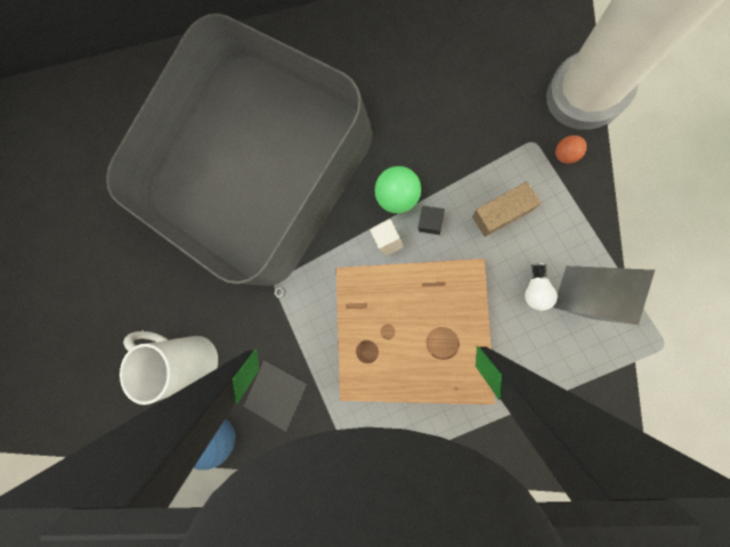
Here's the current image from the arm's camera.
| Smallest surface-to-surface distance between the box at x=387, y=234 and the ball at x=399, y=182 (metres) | 0.017 |
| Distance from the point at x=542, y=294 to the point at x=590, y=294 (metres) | 0.045 |
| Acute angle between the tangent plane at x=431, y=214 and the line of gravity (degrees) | 90 |
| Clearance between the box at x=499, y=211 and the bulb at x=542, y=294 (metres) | 0.055 |
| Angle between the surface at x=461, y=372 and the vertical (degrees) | 90 |
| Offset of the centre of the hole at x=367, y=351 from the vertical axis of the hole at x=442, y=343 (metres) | 0.090 |
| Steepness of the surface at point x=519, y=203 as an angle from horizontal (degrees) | 0 |
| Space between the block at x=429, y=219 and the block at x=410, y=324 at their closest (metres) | 0.037 |
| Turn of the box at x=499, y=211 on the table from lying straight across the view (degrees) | 28 |
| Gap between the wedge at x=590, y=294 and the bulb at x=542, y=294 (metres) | 0.010 |
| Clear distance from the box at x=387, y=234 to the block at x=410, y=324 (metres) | 0.014 |
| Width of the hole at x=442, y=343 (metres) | 0.038 |
